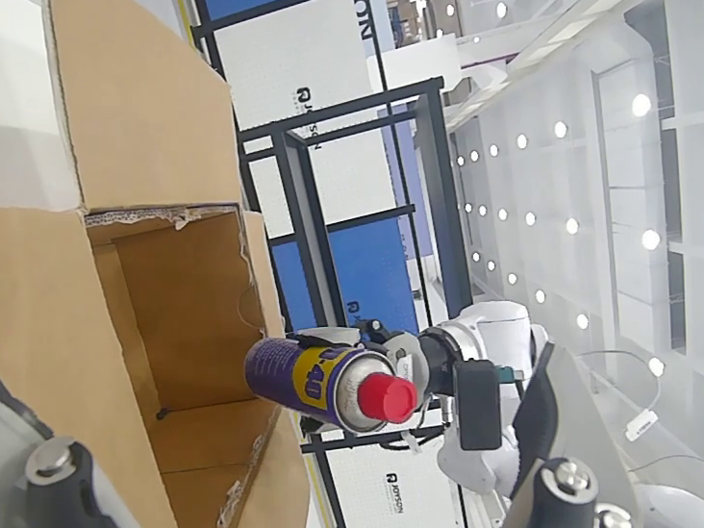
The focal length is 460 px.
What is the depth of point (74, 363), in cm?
18.3
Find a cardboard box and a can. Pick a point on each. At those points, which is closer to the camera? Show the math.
Cardboard box: at (157, 367), depth ≈ 55.5 cm
Can: at (340, 385), depth ≈ 33.8 cm
Comparison: 33.8 < 55.5
Closer to the camera: can
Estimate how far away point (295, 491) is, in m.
0.494
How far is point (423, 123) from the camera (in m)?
1.004
